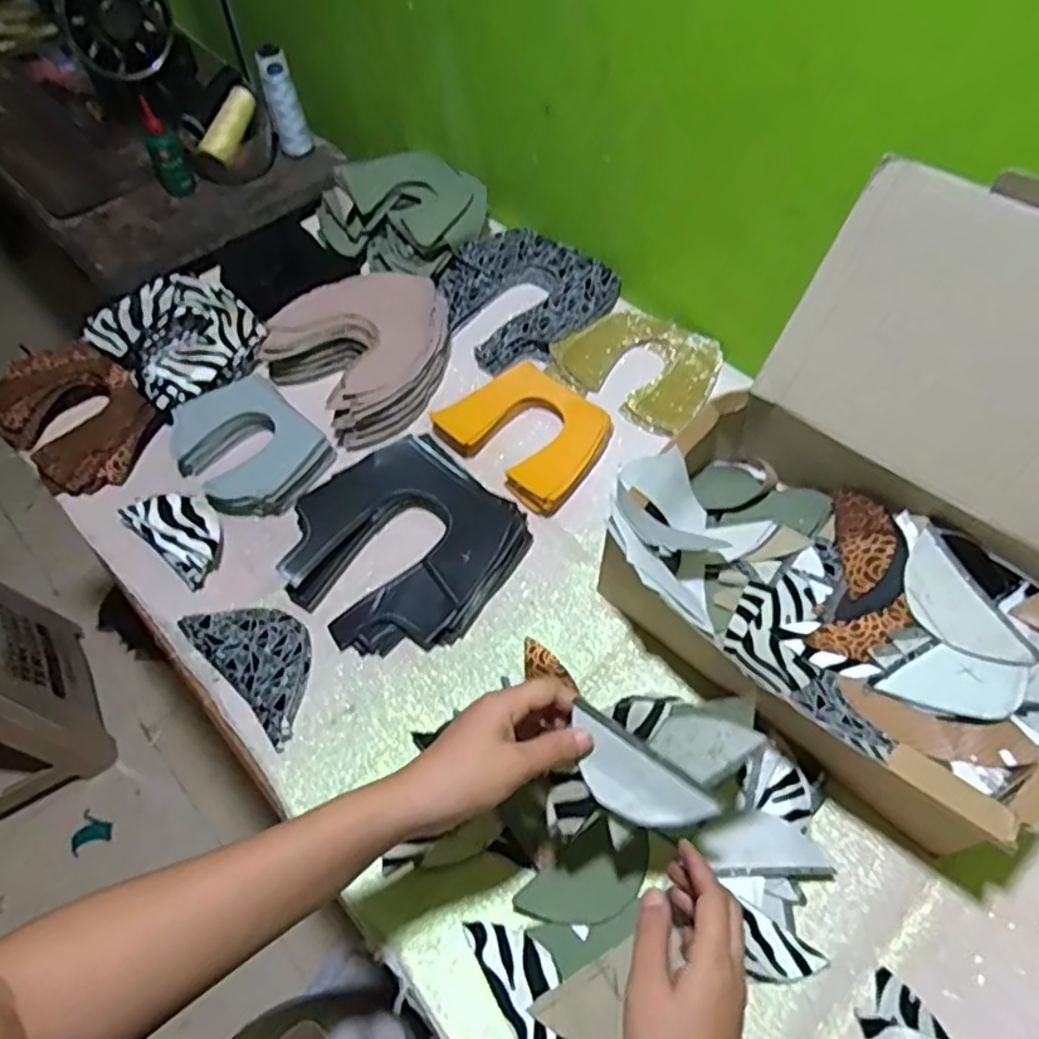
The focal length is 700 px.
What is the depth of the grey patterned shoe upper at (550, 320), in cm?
80.6
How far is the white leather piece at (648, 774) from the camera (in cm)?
42.0
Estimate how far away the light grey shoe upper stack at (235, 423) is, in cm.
70.0
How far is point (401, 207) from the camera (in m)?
0.817
